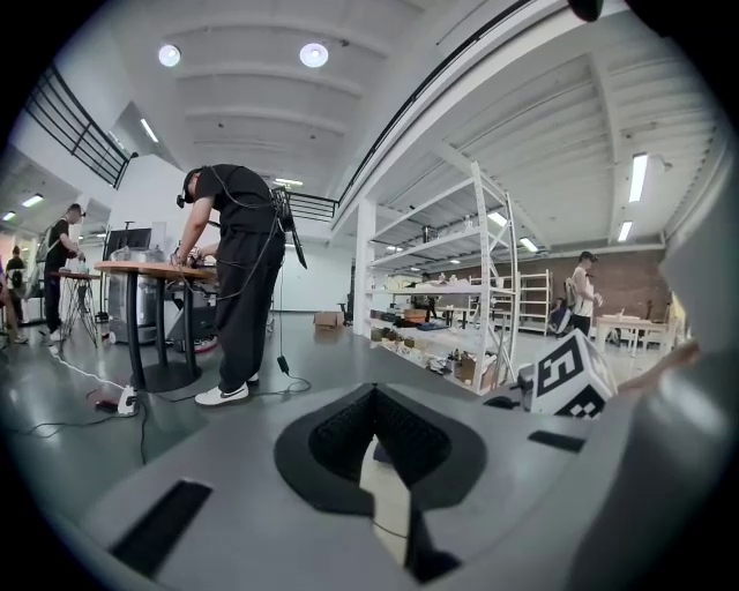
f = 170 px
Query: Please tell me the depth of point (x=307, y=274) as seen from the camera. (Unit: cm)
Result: 550.0 cm
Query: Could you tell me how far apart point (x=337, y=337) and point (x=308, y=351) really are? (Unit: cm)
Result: 76.3 cm
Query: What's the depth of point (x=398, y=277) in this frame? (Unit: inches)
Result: 89.0 in
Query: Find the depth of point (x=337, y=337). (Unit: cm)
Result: 259.0 cm
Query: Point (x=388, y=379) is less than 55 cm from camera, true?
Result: no
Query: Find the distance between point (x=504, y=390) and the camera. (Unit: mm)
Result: 182 mm
